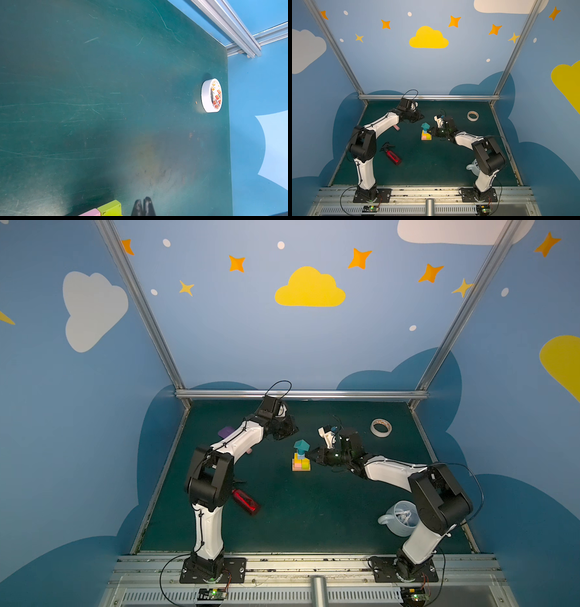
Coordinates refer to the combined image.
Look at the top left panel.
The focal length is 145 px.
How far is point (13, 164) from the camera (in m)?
0.150
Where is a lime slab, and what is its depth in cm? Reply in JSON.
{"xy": [109, 210], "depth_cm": 19.3}
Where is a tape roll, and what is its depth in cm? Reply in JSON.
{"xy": [211, 95], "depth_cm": 43.4}
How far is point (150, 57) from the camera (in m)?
0.284
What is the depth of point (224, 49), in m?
0.546
